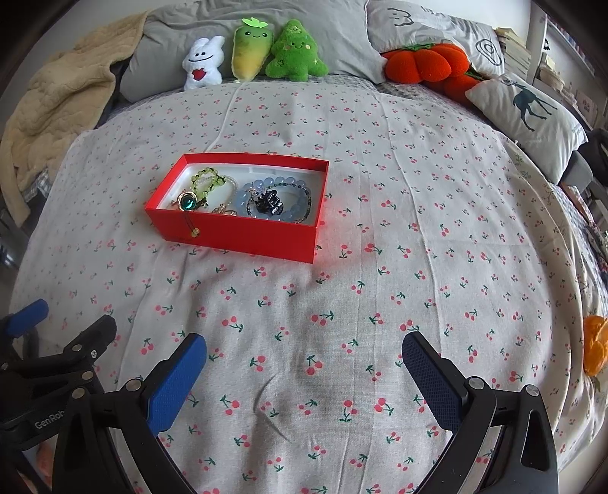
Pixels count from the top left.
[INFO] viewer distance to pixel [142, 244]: 0.226 m.
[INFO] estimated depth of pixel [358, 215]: 0.259 m.
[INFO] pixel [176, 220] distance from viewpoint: 0.200 m.
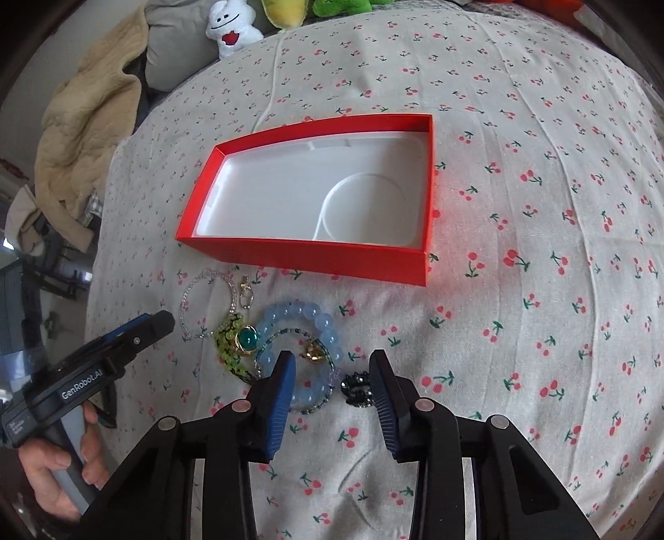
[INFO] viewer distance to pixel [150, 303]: 0.232 m.
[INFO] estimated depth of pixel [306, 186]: 0.158 m.
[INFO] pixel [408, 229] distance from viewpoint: 0.122 m.
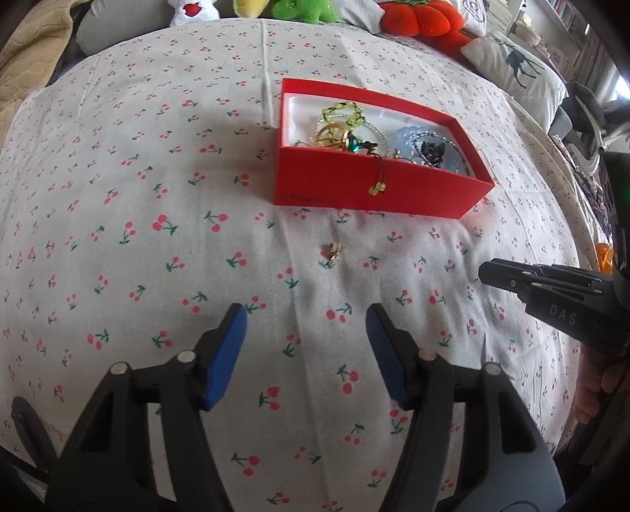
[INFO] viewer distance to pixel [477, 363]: 0.131 m.
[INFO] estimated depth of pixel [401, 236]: 0.176 m.
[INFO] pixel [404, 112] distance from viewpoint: 0.190 m.
